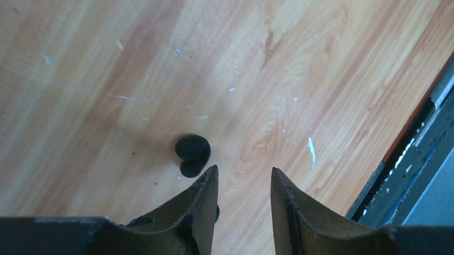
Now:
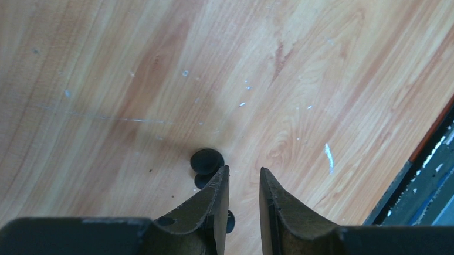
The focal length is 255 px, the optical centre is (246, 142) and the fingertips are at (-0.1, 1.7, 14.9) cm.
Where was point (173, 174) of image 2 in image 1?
[158, 159]
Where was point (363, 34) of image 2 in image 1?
[346, 32]
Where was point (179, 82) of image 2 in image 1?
[170, 60]
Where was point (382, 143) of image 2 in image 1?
[360, 141]
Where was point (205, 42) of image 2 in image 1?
[197, 22]
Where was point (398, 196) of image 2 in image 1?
[373, 195]
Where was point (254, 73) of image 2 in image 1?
[244, 59]
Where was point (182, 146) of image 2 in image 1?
[168, 129]
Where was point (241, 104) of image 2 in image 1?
[230, 89]
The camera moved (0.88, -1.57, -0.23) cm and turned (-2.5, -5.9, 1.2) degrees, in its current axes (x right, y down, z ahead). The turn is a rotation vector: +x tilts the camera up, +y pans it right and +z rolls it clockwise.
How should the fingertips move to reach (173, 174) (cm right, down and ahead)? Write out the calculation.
Match in image 1: (158, 159)
Lens distortion: small
With the camera's turn undone = (158, 159) rotated by (2.5, 5.9, -1.2) degrees = (187, 149)
Disparity in y = 149 - 174 = -25 px
Pixels from centre = 149 - 142 = 7 px
Depth = (focal length * move down - pixels from centre * move ahead) / disparity = (255 * (-1.57) - 7 * (-0.23)) / (-25) = (-400.35 - (-1.61)) / (-25) = -398.74 / (-25) = 15.9 cm
Right of the camera = (x - centre x) * depth / focal length = (173 - 246) * 15.9 / 255 = -4.6 cm
Down from the camera = (y - centre y) * depth / focal length = (174 - 142) * 15.9 / 255 = 2.0 cm
From the fingertips = (right, down, depth) - fingertips = (-4.6, 2.0, 15.9) - (-0.1, 1.7, 14.9) = (-4.5, 0.3, 1.0) cm
Between the fingers? maybe
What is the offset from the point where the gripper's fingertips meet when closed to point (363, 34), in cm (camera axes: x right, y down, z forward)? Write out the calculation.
Match in image 1: (346, 32)
Lens distortion: small
With the camera's turn undone = (346, 32) rotated by (2.5, 5.9, -1.2) degrees = (378, 10)
Disparity in y = 10 - 34 = -24 px
Pixels from centre = 10 - 142 = -132 px
Depth = (focal length * move down - pixels from centre * move ahead) / disparity = (255 * (-1.57) - (-132) * (-0.23)) / (-24) = (-400.35 - 30.36) / (-24) = -430.71 / (-24) = 17.9 cm
Right of the camera = (x - centre x) * depth / focal length = (363 - 246) * 17.9 / 255 = 8.2 cm
Down from the camera = (y - centre y) * depth / focal length = (34 - 142) * 17.9 / 255 = -7.6 cm
From the fingertips = (right, down, depth) - fingertips = (8.2, -7.6, 17.9) - (-0.1, 1.7, 14.9) = (8.3, -9.3, 3.0) cm
Between the fingers? no
